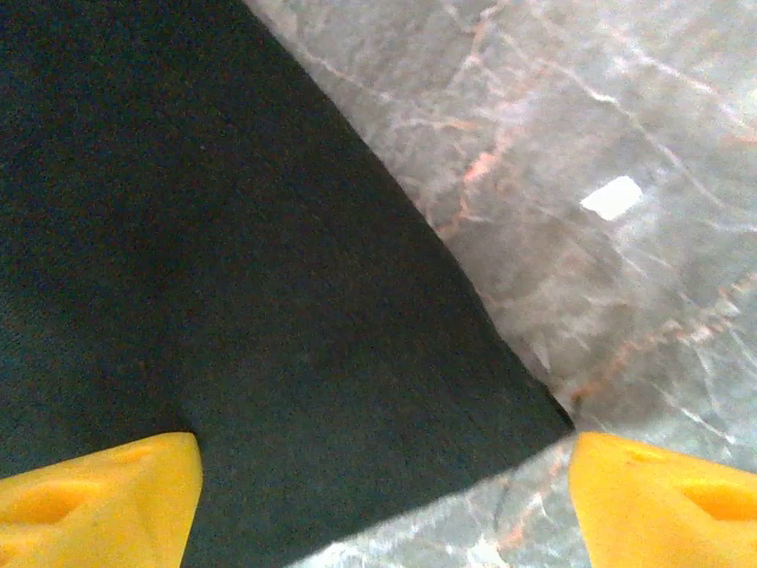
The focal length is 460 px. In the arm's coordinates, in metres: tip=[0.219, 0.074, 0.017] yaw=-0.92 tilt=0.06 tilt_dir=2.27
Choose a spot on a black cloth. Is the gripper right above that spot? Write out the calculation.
Black cloth: at (221, 275)
Going straight down, the gripper lands at: (386, 439)
Error right in the picture ≈ -0.030 m
Error up in the picture ≈ 0.037 m
Picture right, in the arm's axes = (cos(yaw), sin(yaw)) = (cos(-0.92), sin(-0.92)) = (0.606, -0.796)
Picture up, in the arm's axes = (-sin(yaw), cos(yaw)) = (0.796, 0.606)
Move = error right * picture right + error up * picture up = -0.030 * (0.606, -0.796) + 0.037 * (0.796, 0.606) = (0.011, 0.046) m
New position = tip + move = (0.219, 0.074) + (0.011, 0.046) = (0.230, 0.120) m
Distance to move = sqrt(0.011^2 + 0.046^2) = 0.047 m
Lined up (within 0.02 m)? 0.047 >= 0.02, so no
